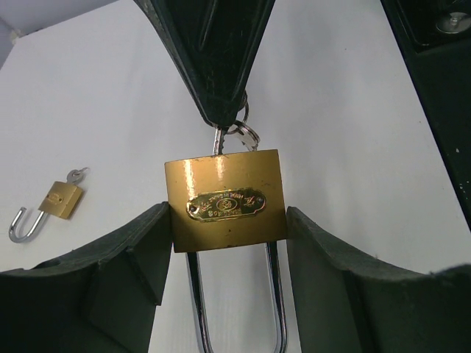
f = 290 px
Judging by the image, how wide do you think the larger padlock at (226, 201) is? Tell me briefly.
The larger padlock at (226, 201) has a width of 5 centimeters.
